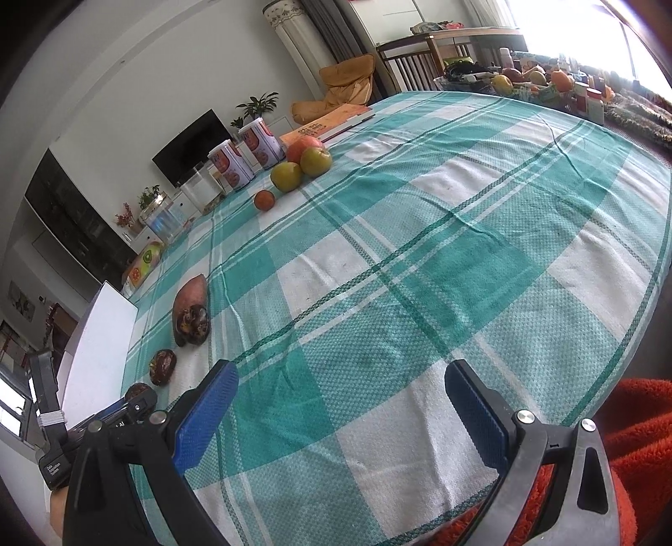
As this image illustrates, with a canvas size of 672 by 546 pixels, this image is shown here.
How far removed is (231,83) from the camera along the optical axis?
1.927m

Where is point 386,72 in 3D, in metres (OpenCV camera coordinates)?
(0.411, -1.929, 1.684)

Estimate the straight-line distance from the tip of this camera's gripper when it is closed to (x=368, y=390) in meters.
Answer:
0.032

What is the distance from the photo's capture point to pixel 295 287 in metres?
0.230

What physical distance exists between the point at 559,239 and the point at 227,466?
0.296 metres

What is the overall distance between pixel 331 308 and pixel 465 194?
0.528 ft

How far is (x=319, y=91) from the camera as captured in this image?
2.116 meters

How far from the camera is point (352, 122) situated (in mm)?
473

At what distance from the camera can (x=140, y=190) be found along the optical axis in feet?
7.118

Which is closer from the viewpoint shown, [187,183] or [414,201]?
[414,201]

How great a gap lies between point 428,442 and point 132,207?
135.55 inches

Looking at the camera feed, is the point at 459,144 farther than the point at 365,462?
Yes

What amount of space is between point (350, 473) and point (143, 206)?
10.861 feet

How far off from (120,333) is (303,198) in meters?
0.411

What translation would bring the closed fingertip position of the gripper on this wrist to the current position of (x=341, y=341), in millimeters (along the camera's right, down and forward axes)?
(0, -1, 44)

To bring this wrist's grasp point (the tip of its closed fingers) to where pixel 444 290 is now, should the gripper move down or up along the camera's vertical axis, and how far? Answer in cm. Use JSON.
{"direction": "up", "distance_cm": 3.5}

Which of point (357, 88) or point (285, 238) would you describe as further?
point (357, 88)

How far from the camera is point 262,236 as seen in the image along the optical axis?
324 mm

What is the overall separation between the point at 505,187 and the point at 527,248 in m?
0.080

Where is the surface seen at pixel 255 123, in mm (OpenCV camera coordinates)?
(-186, -363, 460)

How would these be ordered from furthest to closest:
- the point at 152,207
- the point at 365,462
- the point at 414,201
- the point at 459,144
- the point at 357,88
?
1. the point at 357,88
2. the point at 152,207
3. the point at 459,144
4. the point at 414,201
5. the point at 365,462

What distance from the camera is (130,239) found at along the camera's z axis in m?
2.323

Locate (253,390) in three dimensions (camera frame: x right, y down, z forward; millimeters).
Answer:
(-65, 77, 178)

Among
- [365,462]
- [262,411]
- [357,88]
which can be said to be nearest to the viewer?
[365,462]

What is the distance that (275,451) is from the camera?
0.140 m

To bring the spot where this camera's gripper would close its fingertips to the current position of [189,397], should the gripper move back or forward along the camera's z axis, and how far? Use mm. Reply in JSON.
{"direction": "back", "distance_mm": 51}

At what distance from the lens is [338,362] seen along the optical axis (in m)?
0.165
